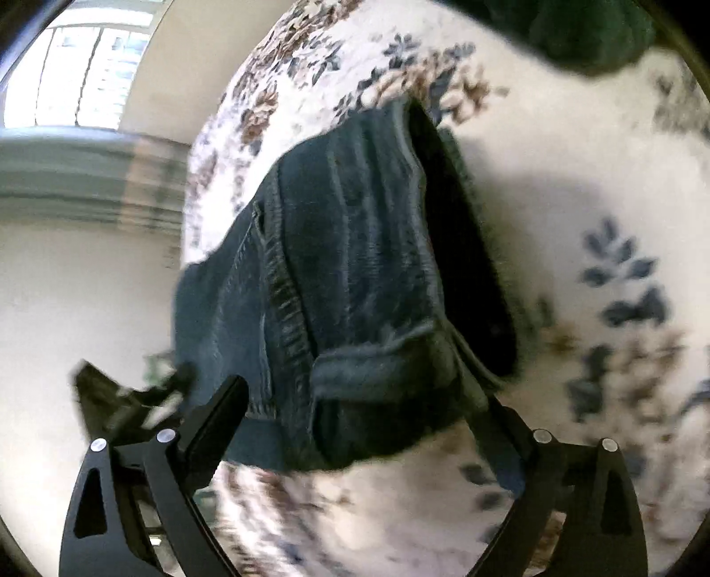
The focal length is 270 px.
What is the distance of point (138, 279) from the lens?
1194 mm

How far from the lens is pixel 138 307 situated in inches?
45.31

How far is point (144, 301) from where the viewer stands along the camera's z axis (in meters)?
1.190

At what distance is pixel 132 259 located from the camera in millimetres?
1187

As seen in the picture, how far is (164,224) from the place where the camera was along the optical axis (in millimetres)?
1221

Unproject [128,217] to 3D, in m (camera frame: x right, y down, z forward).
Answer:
(-1.212, -0.446, 1.035)

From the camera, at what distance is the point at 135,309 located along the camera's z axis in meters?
1.134

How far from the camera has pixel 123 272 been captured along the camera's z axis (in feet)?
3.709

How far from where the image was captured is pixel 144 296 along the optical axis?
1.198 metres

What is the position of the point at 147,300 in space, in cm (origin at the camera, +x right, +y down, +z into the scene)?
(-115.5, 0.0, 120.7)

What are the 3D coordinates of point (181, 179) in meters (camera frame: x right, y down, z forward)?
(-0.859, -0.606, 1.061)

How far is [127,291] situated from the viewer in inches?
44.23
